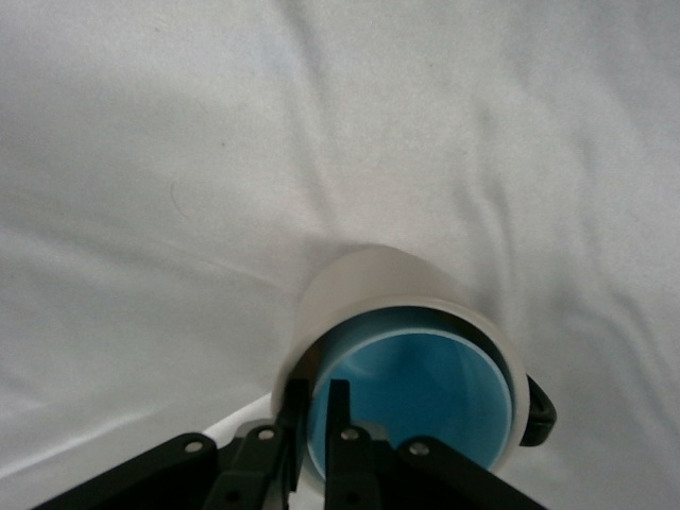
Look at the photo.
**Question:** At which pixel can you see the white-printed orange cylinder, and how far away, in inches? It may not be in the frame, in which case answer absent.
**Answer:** absent

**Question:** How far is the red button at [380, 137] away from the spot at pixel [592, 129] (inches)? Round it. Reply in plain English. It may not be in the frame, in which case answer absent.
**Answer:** absent

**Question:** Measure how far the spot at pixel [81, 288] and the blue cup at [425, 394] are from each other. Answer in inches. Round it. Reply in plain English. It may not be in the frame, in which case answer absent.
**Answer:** About 7 inches apart.

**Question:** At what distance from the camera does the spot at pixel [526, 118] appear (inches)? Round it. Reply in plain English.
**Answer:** Roughly 8 inches.

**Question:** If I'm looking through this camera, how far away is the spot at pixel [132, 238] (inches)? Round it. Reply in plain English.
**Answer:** Approximately 8 inches.

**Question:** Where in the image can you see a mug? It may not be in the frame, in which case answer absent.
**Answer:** [372, 281]

